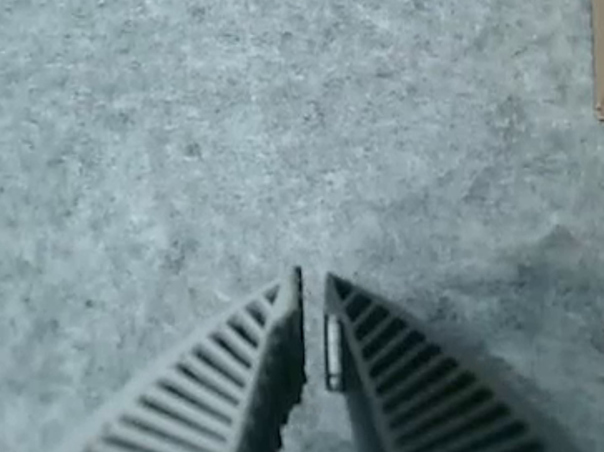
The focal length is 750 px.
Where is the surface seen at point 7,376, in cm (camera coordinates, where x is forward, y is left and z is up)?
(19.0, 6.8, -3.5)

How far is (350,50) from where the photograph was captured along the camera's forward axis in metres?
0.233

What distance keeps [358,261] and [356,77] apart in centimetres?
6.2

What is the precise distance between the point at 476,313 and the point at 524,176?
4.5cm

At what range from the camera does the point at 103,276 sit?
200mm

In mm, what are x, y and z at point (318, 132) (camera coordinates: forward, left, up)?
(218, -5, 27)

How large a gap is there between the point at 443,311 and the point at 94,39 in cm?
13.7

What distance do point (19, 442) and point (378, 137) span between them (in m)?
0.118

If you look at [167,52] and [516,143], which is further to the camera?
[167,52]

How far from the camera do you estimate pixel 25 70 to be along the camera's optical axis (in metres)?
0.234

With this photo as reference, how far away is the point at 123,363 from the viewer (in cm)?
18.9

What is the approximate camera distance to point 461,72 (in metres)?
0.226

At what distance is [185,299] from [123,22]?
98 mm

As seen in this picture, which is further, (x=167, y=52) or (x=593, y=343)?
(x=167, y=52)

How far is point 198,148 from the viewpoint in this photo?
217mm

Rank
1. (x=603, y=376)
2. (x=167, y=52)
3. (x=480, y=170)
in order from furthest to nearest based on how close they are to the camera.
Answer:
(x=167, y=52) > (x=480, y=170) > (x=603, y=376)

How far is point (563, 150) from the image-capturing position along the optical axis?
21.1cm

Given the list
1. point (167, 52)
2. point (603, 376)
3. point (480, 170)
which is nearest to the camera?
point (603, 376)

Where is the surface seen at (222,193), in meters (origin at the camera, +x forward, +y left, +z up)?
(0.210, 0.022, 0.009)

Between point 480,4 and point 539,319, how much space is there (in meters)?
0.111

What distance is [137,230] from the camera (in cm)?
20.6

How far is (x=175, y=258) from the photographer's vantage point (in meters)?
0.202

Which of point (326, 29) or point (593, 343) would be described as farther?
point (326, 29)
